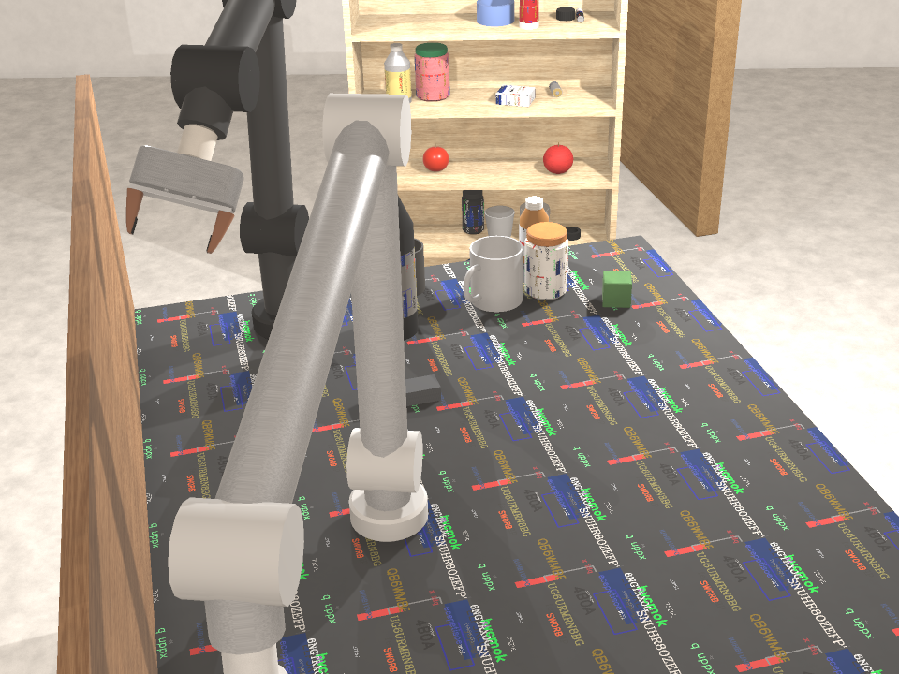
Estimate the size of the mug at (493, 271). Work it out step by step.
Actual size ≈ 13.0 cm
Edge pixels: (493, 236), (493, 311)
Size in the image = 311 − 236 = 75 px
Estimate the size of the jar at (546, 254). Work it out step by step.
Actual size ≈ 12.8 cm
Edge pixels: (545, 300), (547, 222)
Size in the image = √((547 − 545)² + (300 − 222)²) = 78 px
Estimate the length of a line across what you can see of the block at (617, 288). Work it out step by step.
Actual size ≈ 6.0 cm
Edge pixels: (617, 271), (617, 307)
Size in the image = 307 − 271 = 36 px
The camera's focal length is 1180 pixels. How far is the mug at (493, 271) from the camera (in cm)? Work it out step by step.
Depth = focal length × actual size / size in the image = 1180 × 13.0 / 75 = 204.5 cm
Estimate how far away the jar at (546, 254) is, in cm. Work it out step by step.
Depth = focal length × actual size / size in the image = 1180 × 12.8 / 78 = 193.6 cm
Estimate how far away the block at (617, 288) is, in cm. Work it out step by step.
Depth = focal length × actual size / size in the image = 1180 × 6.0 / 36 = 196.7 cm
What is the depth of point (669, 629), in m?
1.32
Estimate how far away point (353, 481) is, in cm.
142.7
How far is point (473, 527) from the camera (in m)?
1.48
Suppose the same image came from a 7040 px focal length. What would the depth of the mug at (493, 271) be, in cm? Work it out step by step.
Depth = focal length × actual size / size in the image = 7040 × 13.0 / 75 = 1220.3 cm
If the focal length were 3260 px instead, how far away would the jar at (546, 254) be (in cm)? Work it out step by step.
Depth = focal length × actual size / size in the image = 3260 × 12.8 / 78 = 535.0 cm
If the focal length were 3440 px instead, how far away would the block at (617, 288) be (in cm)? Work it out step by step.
Depth = focal length × actual size / size in the image = 3440 × 6.0 / 36 = 573.3 cm
